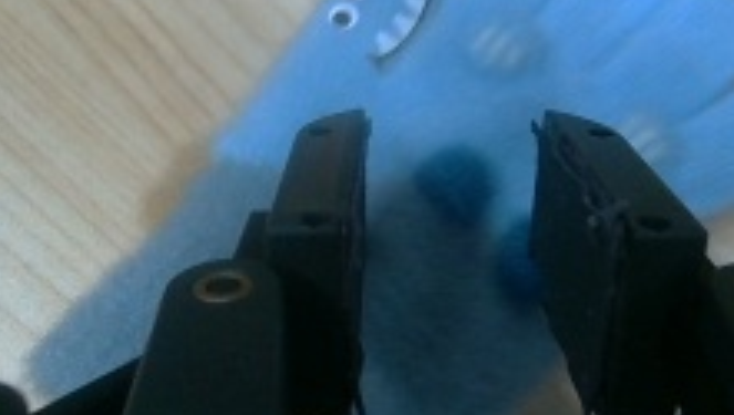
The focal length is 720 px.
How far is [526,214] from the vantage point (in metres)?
0.127

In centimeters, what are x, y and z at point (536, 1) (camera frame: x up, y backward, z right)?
(4.1, -14.0, 3.4)

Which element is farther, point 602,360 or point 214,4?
point 214,4

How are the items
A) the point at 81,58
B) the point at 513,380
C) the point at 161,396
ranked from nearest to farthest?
1. the point at 161,396
2. the point at 513,380
3. the point at 81,58

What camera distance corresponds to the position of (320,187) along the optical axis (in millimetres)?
82

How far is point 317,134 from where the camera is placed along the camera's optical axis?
9.5 cm

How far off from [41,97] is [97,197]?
0.025 m

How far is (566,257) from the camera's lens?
0.087 m

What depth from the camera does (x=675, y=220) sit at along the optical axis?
0.073 metres

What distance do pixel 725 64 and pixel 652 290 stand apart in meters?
0.082

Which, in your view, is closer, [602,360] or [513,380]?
[602,360]

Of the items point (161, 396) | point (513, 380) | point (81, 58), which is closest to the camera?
point (161, 396)

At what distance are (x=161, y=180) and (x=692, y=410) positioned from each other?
9.5cm

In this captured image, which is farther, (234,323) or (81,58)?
(81,58)

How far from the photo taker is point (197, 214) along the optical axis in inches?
5.11

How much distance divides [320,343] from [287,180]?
0.063 ft

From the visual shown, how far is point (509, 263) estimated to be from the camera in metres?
0.125

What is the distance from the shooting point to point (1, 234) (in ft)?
0.428

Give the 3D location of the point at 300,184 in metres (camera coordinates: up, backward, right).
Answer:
(0.003, -0.083, -0.008)

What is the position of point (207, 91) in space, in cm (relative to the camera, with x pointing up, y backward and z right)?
(2.2, -13.7, -3.0)

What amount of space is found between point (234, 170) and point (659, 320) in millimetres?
81

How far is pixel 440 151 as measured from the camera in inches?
5.18

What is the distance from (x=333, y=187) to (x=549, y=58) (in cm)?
7.2
